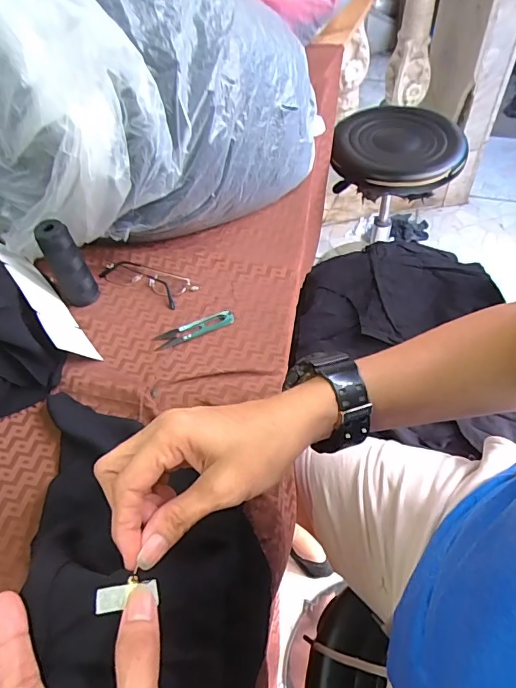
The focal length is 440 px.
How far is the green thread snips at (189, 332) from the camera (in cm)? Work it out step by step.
Opposite edges: (157, 347), (234, 318)
Real size ≈ 10.3 cm
Size in pixels = √((234 − 157)² + (347 − 318)²) = 82 px
Distance = focal length × real size / size in pixels = 440 × 10.3 / 82 = 55.3 cm
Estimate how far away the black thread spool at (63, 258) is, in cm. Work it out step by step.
Opposite edges: (44, 221), (87, 306)
Real size ≈ 11.8 cm
Size in pixels = √((87 − 44)² + (306 − 221)²) = 95 px
Distance = focal length × real size / size in pixels = 440 × 11.8 / 95 = 54.7 cm
